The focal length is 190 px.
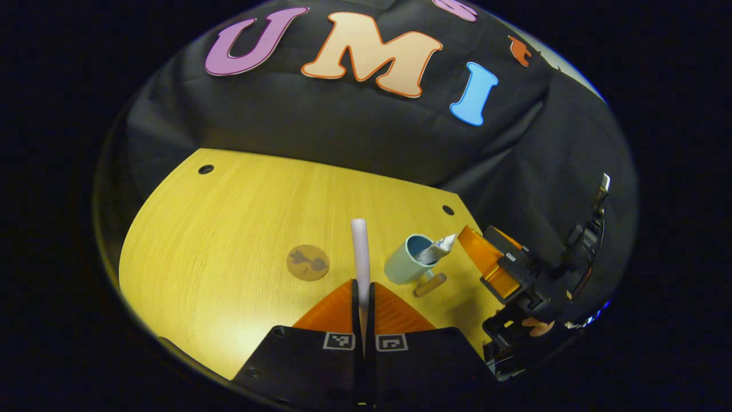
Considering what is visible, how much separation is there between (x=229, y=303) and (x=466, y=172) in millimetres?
949

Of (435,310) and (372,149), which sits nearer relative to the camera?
(435,310)

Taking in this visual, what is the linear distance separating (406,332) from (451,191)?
88.5 cm

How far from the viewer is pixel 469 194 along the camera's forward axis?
87.8 cm

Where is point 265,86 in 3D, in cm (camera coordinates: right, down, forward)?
(-27.1, -37.6, 32.9)

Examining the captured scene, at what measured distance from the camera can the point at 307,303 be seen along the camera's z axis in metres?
0.277

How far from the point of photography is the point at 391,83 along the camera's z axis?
392 millimetres

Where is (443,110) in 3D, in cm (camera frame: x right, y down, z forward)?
(25.2, -36.0, 47.4)

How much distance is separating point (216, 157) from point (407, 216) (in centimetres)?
69.4

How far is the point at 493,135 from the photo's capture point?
56.5 cm

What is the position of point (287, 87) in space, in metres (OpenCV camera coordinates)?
(-0.208, -0.367, 0.355)

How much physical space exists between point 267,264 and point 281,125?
432 millimetres

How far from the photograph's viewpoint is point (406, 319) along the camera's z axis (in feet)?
0.278

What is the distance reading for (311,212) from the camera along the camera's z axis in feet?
1.469

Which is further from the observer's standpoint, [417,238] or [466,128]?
[466,128]

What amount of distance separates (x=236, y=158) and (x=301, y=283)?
0.501m

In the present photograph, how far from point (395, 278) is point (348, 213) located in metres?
0.230

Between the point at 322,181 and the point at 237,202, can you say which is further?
the point at 322,181

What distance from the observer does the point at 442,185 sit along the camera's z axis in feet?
2.560

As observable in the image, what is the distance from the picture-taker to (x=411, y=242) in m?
0.355

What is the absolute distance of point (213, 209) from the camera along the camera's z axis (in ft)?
1.080
